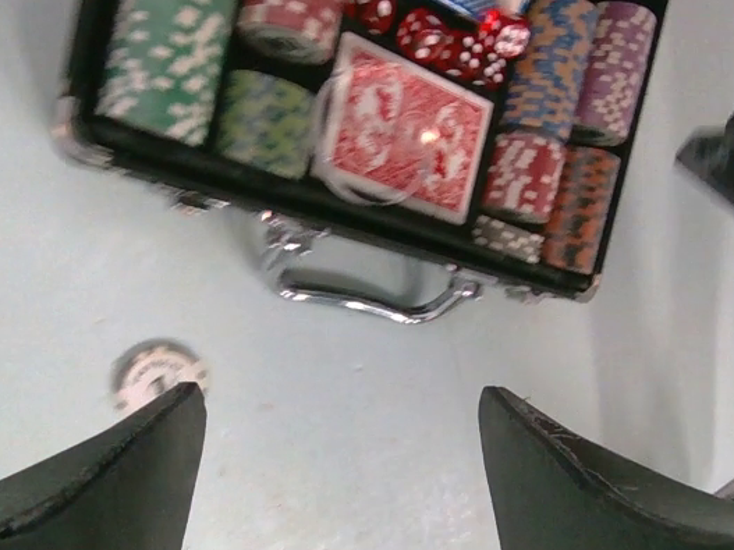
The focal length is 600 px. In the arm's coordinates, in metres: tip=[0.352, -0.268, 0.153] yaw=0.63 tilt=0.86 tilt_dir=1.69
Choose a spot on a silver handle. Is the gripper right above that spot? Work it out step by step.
Silver handle: at (291, 238)
Where the gripper would land: (184, 321)
Error right in the picture ≈ 0.040 m
Error up in the picture ≈ 0.038 m
Picture right, in the arm's axes = (cos(yaw), sin(yaw)) = (cos(0.63), sin(0.63)) = (0.808, 0.589)
Picture up, in the arm's axes = (-sin(yaw), cos(yaw)) = (-0.589, 0.808)
Move = error right * picture right + error up * picture up = 0.040 * (0.808, 0.589) + 0.038 * (-0.589, 0.808) = (0.010, 0.054) m
New position = tip + move = (0.352, -0.268) + (0.010, 0.054) = (0.362, -0.214) m
Distance to move = sqrt(0.010^2 + 0.054^2) = 0.055 m
Lined up (within 0.02 m)? 0.055 >= 0.02, so no
